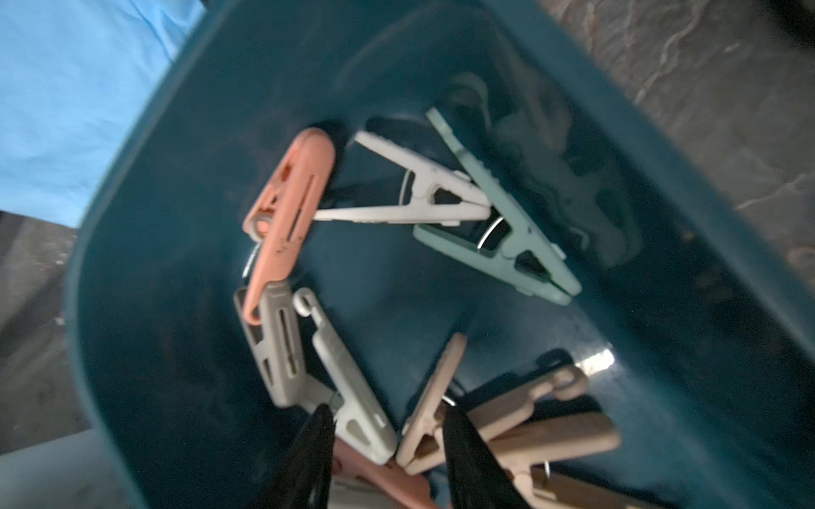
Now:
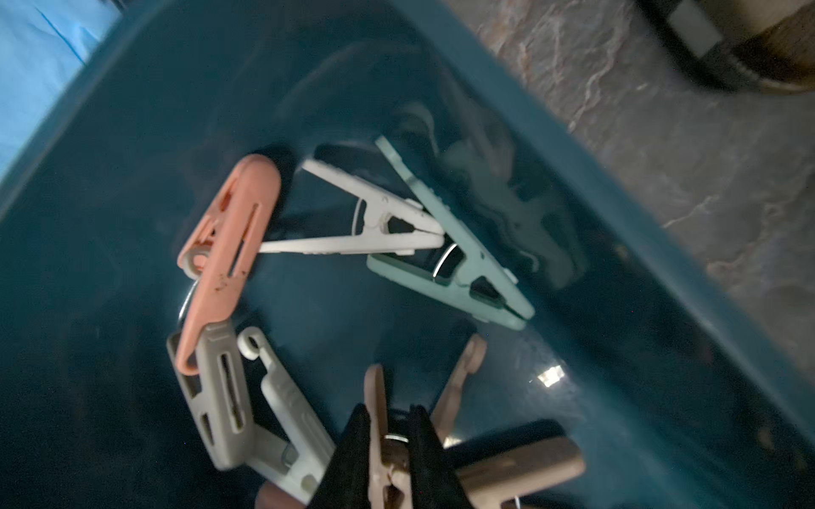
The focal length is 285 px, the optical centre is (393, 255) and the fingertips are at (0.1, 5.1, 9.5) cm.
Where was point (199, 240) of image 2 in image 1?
[262, 207]
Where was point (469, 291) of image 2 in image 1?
[514, 264]
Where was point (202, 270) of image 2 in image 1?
[265, 235]
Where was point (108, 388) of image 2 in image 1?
[190, 329]
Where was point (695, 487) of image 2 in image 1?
[741, 475]
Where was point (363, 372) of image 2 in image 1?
[406, 334]
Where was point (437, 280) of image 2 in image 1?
[482, 252]
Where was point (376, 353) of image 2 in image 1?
[419, 317]
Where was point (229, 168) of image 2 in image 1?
[289, 141]
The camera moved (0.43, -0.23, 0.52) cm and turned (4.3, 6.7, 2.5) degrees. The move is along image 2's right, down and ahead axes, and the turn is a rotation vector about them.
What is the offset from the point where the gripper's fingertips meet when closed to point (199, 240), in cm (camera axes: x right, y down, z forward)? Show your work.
Same point in image 1: (262, 207)
Lens distortion: small
Without the rotation = (262, 207) rotated by (-4.3, -6.7, -2.5) degrees = (219, 233)
Shift in x = 219 - 199 = 20 px
Pixels from centre = 219 - 393 = -174 px
Depth = (focal length * move right - pixels from centre * move ahead) / shift = (285 * 0.43 - (-174) * 0.52) / 20 = (122.55 - (-90.48)) / 20 = 213.03 / 20 = 10.7 cm
Right of the camera = (x - centre x) * depth / focal length = (199 - 393) * 10.7 / 285 = -7.3 cm
Down from the camera = (y - centre y) * depth / focal length = (240 - 255) * 10.7 / 285 = -0.6 cm
From the fingertips = (right, down, depth) - fingertips = (-7.3, -0.6, 10.7) - (0.1, 5.1, 9.5) = (-7.4, -5.7, 1.2) cm
Would closing now pinch that exact spot? no
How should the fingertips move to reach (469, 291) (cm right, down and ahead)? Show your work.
Same point in image 1: (514, 264)
Lens distortion: small, but non-square pixels can throw off triangulation
Estimated depth: about 9.8 cm
Right of the camera = (x - centre x) * depth / focal length = (469 - 393) * 9.8 / 285 = 2.6 cm
Down from the camera = (y - centre y) * depth / focal length = (291 - 255) * 9.8 / 285 = 1.2 cm
From the fingertips = (right, down, depth) - fingertips = (2.6, 1.2, 9.8) - (0.1, 5.1, 9.5) = (2.5, -3.9, 0.3) cm
Would closing now pinch that exact spot? no
